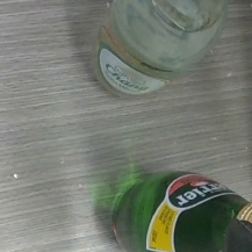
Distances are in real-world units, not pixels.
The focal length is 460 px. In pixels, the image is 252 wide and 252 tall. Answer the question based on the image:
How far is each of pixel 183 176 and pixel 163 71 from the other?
0.06 metres

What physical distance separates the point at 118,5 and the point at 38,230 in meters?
0.17

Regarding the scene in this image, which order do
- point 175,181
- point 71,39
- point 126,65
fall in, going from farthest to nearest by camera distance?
1. point 71,39
2. point 126,65
3. point 175,181

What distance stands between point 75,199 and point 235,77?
17.1 cm

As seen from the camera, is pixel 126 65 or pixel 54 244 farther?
pixel 54 244

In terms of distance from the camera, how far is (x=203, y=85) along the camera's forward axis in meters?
0.39

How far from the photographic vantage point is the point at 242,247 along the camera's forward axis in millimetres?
132

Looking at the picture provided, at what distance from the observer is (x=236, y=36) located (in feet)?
1.32

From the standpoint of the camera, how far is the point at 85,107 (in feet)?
1.17

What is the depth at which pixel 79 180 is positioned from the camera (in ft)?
1.14

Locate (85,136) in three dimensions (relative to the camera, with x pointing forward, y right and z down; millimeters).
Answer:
(354, -32, 9)

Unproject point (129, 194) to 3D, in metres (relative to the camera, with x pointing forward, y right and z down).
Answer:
(0.310, 0.002, 0.047)

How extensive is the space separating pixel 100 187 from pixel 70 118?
0.06 metres

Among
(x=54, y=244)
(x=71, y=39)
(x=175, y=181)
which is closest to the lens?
(x=175, y=181)

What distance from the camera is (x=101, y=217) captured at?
13.64 inches

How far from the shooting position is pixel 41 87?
1.154 ft

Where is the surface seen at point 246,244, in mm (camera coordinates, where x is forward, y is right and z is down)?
(129, 34, 34)

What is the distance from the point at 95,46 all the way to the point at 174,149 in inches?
4.19

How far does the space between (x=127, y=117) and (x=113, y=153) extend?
0.03 m

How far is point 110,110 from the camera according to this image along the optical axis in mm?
363

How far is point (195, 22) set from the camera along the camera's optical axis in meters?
0.23

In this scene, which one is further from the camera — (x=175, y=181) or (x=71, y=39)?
(x=71, y=39)
